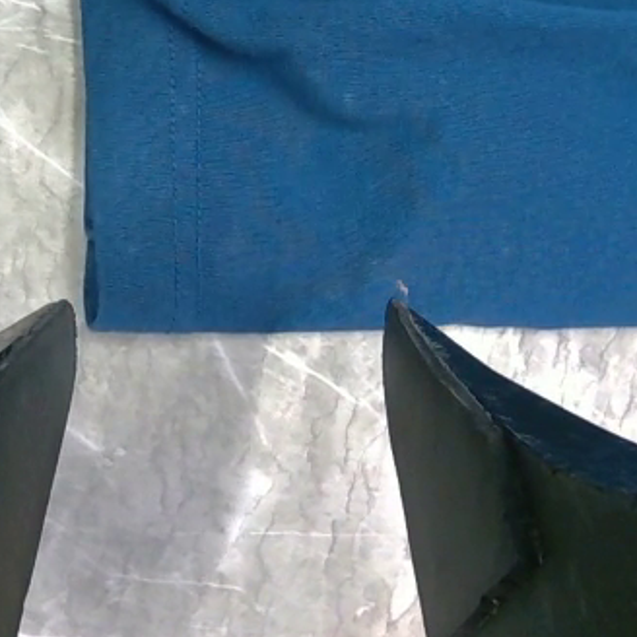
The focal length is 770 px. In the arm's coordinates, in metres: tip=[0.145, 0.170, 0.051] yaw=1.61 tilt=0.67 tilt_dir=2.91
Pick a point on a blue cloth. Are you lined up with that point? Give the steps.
Blue cloth: pixel (494, 39)
Spot straight below the gripper: (198, 265)
Gap right in the picture ≈ 0.074 m
Gap up in the picture ≈ 0.054 m
Picture right, in the arm's axes = (cos(yaw), sin(yaw)) = (cos(1.61), sin(1.61)) = (-0.039, 0.999)
Picture up, in the arm's axes = (-sin(yaw), cos(yaw)) = (-0.999, -0.039)
Move = gap right × picture right + gap up × picture up = 0.074 × (-0.039, 0.999) + 0.054 × (-0.999, -0.039) = (-0.057, 0.072) m
Target = tip + move = (0.145, 0.170) + (-0.057, 0.072) = (0.088, 0.242) m
Length of the move = √((-0.057)² + 0.072²) = 0.092 m
Lined up (within 0.02 m)? 0.092 ≥ 0.02, so no
